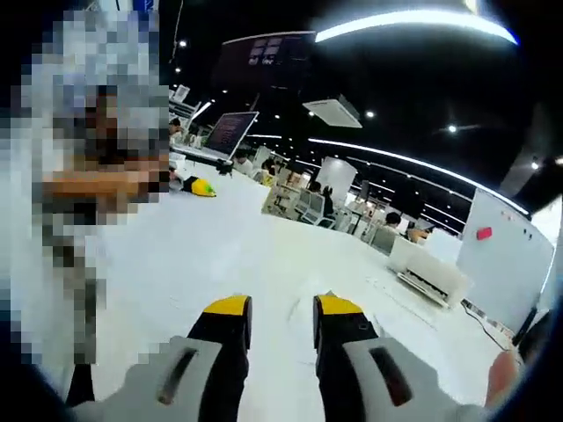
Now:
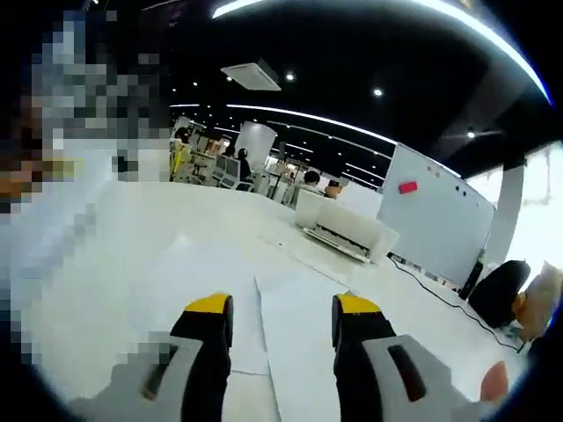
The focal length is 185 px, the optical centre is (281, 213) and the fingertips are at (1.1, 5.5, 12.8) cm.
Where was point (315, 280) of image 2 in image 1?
[411, 321]
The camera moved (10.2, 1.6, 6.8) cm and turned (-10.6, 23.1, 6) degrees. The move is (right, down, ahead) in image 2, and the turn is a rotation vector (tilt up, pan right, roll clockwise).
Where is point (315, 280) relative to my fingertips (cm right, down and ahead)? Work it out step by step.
Match in image 1: (411, 321)
Lens distortion: too large to triangulate
Depth by eye ≈ 35.9 cm
Right of the camera ≈ 6.9 cm
Down from the camera ≈ 13.8 cm
From the fingertips = (right, down, depth) - fingertips = (6.9, 13.8, 35.9) - (1.1, 5.5, 12.8) = (5.8, 8.3, 23.1) cm
Between the fingers? no
